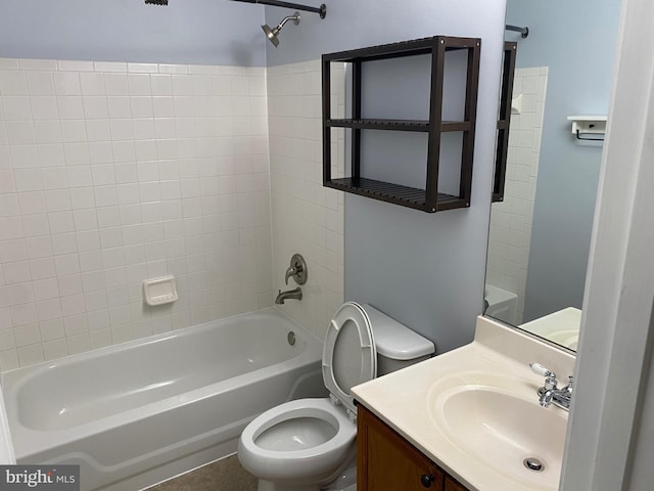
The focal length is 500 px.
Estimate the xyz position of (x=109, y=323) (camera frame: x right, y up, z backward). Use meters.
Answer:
(-1.22, -0.44, -2.79)

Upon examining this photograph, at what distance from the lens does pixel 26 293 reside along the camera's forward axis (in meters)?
2.53

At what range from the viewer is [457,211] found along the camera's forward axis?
179 centimetres

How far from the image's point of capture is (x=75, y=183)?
100 inches

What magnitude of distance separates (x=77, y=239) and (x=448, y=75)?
2.02 m

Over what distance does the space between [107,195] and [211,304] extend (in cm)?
89

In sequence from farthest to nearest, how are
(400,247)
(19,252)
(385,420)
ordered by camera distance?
(19,252)
(400,247)
(385,420)

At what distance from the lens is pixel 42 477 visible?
1416 mm

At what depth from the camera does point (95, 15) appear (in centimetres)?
244

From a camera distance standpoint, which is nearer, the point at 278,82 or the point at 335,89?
the point at 335,89

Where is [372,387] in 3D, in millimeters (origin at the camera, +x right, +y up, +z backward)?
(139, -433, -1523)

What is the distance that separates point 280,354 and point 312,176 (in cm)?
116

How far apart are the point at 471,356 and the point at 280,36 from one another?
1998 millimetres

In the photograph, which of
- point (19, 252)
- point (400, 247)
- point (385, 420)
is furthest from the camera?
point (19, 252)

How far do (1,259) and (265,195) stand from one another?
144 centimetres

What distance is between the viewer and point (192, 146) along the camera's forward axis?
281 centimetres

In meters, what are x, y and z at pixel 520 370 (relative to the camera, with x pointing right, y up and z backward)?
(0.62, -0.40, -1.59)

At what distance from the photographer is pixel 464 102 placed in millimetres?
1695

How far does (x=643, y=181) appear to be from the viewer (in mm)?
383

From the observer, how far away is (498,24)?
1.55 metres

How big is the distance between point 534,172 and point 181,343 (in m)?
2.25

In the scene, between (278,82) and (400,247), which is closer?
(400,247)

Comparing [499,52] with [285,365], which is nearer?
[499,52]
